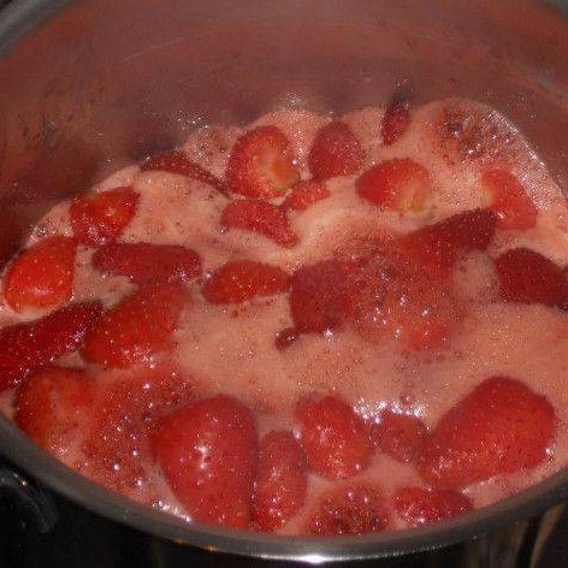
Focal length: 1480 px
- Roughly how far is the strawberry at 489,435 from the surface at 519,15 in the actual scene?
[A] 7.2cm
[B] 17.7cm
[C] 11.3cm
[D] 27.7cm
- [C]
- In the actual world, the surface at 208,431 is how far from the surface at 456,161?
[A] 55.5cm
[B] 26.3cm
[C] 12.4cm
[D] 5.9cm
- [C]
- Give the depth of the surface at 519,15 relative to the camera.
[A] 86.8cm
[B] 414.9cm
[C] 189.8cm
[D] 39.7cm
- [D]
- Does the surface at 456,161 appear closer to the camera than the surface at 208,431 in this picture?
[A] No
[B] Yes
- [A]
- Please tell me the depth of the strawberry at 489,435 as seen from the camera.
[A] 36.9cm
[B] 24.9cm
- [A]
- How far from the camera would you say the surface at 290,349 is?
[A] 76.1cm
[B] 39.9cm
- [B]
